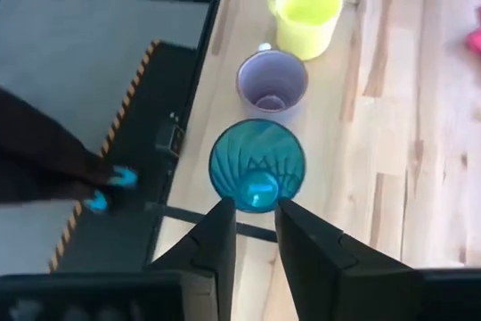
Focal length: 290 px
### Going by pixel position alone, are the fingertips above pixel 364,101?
no

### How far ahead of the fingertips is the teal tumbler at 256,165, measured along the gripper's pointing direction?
16.8cm

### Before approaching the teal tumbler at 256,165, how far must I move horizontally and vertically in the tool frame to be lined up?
1.1cm to the right; 5.0cm down

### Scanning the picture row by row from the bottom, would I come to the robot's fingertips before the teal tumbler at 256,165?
yes

